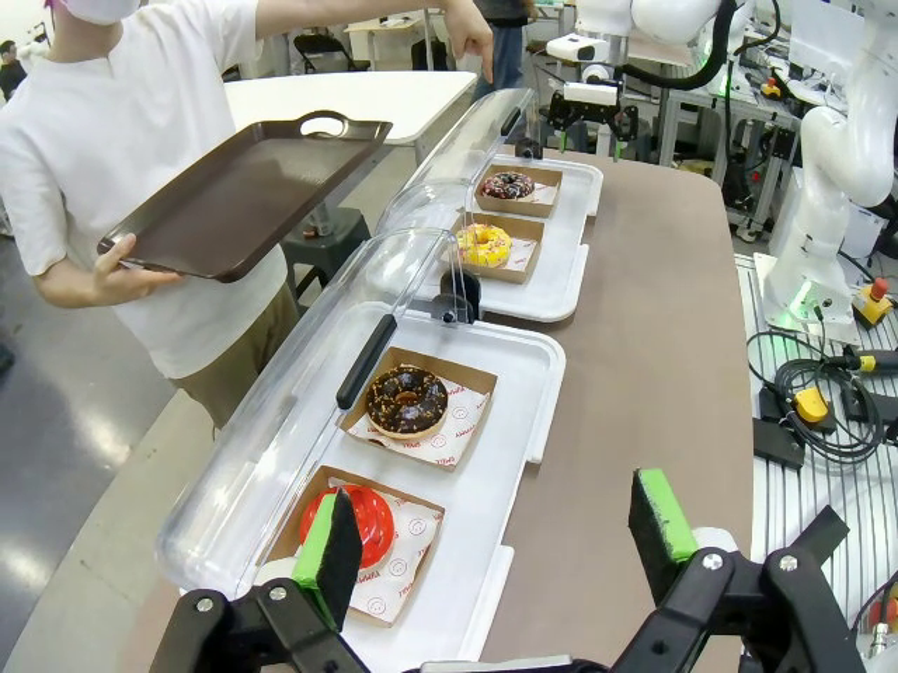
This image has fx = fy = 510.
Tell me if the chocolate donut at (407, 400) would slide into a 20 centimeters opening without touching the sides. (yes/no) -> yes
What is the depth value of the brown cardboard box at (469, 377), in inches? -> 23.4 inches
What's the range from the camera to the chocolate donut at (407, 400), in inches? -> 22.1 inches
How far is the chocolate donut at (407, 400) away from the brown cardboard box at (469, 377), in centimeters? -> 8.0 centimeters
